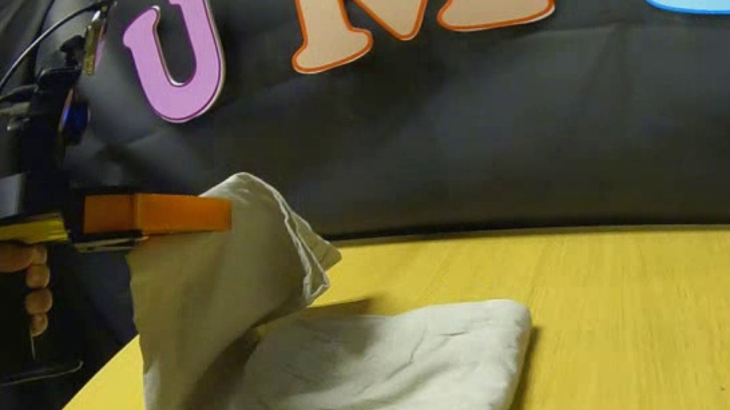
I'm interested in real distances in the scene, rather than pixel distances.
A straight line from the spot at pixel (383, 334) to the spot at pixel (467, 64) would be 15 in long.
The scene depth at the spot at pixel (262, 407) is 13 in.
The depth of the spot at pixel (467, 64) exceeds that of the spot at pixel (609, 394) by 10 in.
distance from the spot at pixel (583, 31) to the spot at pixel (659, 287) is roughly 14 in
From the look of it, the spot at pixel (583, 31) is 17 in from the camera.
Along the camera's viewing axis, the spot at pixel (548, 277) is 19 in out.
